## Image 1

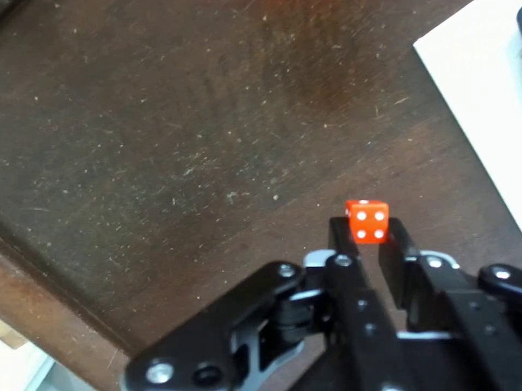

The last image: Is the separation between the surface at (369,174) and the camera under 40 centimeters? Yes
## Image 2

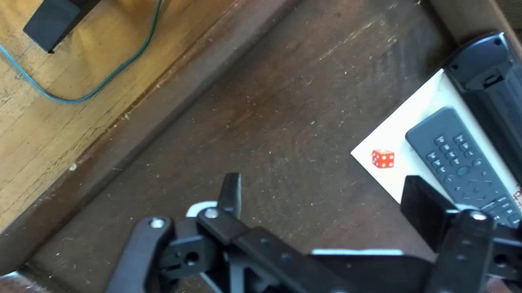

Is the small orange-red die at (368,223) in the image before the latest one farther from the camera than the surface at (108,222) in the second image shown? No
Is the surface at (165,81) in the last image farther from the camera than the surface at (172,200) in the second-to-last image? No
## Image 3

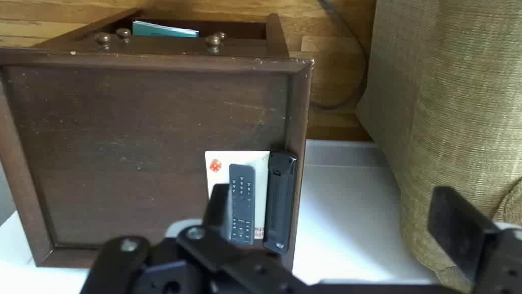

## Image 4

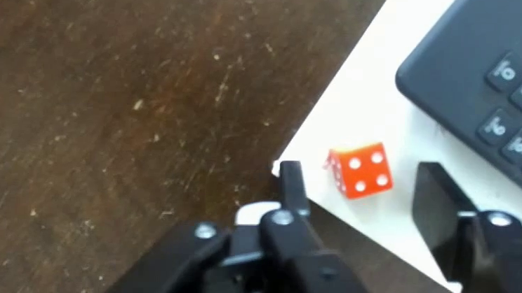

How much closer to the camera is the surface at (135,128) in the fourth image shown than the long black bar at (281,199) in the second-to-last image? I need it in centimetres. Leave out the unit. 45.9
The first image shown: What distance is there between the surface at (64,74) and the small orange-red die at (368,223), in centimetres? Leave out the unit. 20.3
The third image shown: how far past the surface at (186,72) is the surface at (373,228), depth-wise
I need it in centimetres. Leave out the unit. 32.5
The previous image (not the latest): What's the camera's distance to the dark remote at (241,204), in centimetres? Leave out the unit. 64.5
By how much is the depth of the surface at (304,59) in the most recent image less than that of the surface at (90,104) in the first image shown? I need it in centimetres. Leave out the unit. 8.5
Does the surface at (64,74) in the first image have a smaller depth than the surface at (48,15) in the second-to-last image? Yes
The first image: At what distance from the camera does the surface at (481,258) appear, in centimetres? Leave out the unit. 27.7
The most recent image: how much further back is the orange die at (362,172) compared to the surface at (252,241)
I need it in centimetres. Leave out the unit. 3.1
